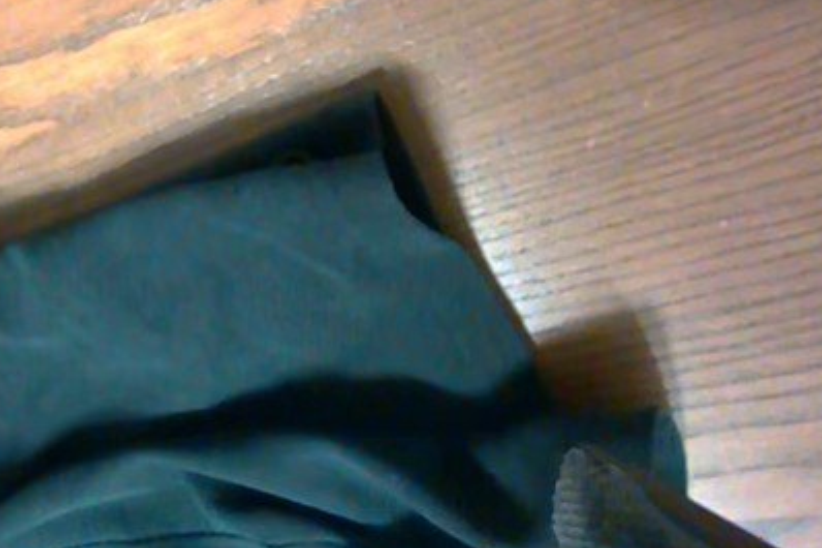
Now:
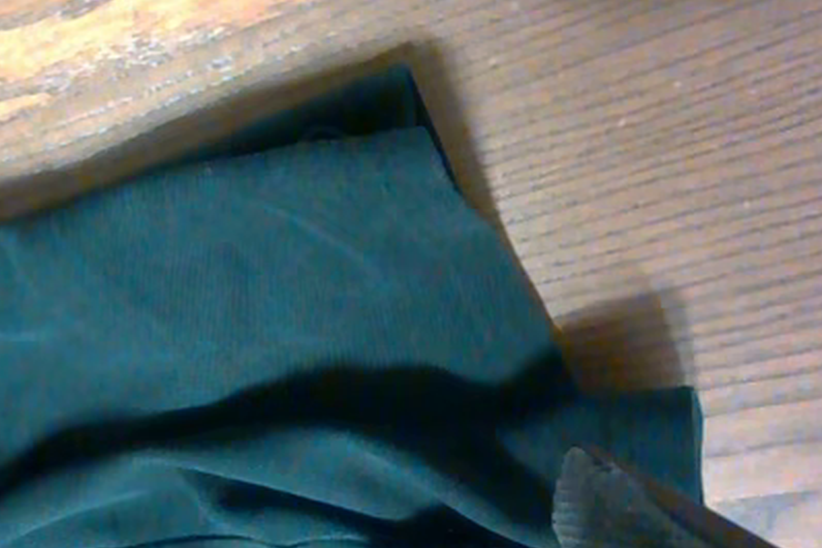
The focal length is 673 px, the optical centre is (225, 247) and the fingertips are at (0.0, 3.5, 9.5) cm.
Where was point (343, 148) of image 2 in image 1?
[306, 172]
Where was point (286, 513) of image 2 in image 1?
[275, 515]
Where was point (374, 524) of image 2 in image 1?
[356, 528]
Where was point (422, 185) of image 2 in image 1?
[382, 207]
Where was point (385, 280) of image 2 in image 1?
[361, 296]
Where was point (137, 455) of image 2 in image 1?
[139, 455]
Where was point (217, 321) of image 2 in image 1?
[207, 332]
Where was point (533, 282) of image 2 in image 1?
[510, 298]
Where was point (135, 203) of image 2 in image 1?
[125, 223]
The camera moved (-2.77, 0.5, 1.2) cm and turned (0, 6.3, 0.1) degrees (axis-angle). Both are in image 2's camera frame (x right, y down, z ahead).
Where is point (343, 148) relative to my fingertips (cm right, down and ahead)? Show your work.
Same point in image 1: (306, 172)
Lens distortion: small
Without the rotation = (306, 172) rotated by (0, -6.3, -0.1) degrees = (231, 172)
Disparity in x = 231 - 343 = -112 px
Pixels from centre = 231 - 225 = 6 px
Depth = (focal length * move right - pixels from centre * move ahead) / disparity = (673 * (-2.77) - 6 * 1.2) / (-112) = (-1864.21 - 7.2) / (-112) = -1871.41 / (-112) = 16.7 cm
Right of the camera = (x - centre x) * depth / focal length = (343 - 225) * 16.7 / 673 = 2.9 cm
Down from the camera = (y - centre y) * depth / focal length = (148 - 247) * 16.7 / 673 = -2.5 cm
From the fingertips = (right, down, depth) - fingertips = (2.9, -2.5, 16.7) - (0.0, 3.5, 9.5) = (2.9, -6.0, 7.2) cm
Between the fingers? no
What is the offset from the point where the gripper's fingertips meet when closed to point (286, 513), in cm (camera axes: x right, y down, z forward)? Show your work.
Same point in image 1: (275, 515)
Lens distortion: small
Without the rotation = (275, 515) rotated by (0, -6.3, -0.1) degrees = (201, 514)
Disparity in x = 201 - 286 = -85 px
Pixels from centre = 201 - 225 = -24 px
Depth = (focal length * move right - pixels from centre * move ahead) / disparity = (673 * (-2.77) - (-24) * 1.2) / (-85) = (-1864.21 - (-28.8)) / (-85) = -1835.41 / (-85) = 21.6 cm
Right of the camera = (x - centre x) * depth / focal length = (286 - 225) * 21.6 / 673 = 2.0 cm
Down from the camera = (y - centre y) * depth / focal length = (513 - 247) * 21.6 / 673 = 8.5 cm
From the fingertips = (right, down, depth) - fingertips = (2.0, 8.5, 21.6) - (0.0, 3.5, 9.5) = (2.0, 5.0, 12.1) cm
Between the fingers? no
